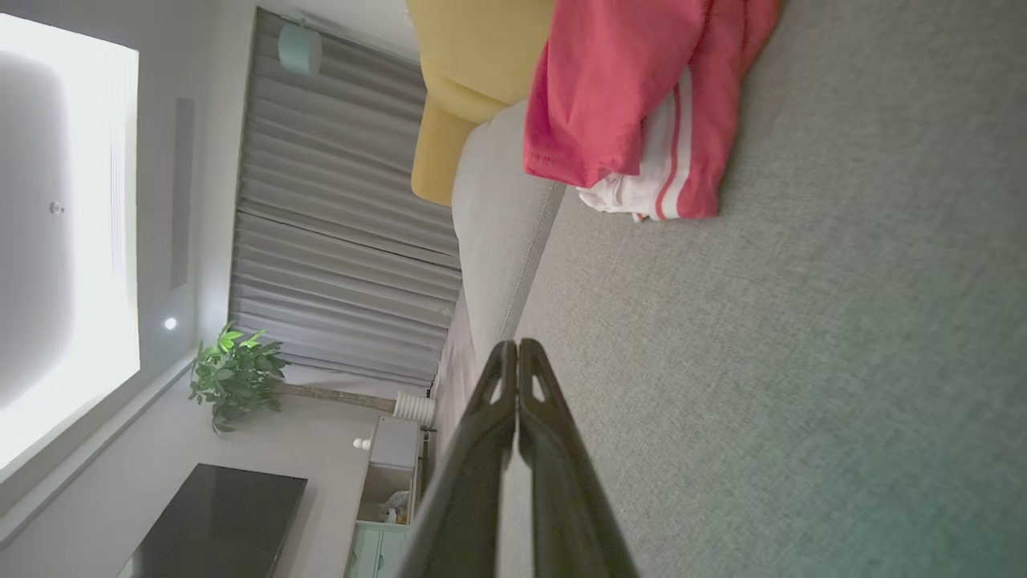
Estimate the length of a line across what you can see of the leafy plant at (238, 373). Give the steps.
Physical size ~ 71.5 cm
Edges: (228, 431), (244, 340)
Apparent size = sqrt((244 - 228)**2 + (431 - 340)**2) = 92 px
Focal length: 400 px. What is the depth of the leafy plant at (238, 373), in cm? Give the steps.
Distance = focal length * physical size / apparent size = 400 * 71.5 / 92 = 310.9 cm
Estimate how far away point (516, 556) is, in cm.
28.5
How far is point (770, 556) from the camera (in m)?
0.122
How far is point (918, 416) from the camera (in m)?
0.097
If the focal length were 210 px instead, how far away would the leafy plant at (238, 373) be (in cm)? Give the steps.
Distance = focal length * physical size / apparent size = 210 * 71.5 / 92 = 163.2 cm
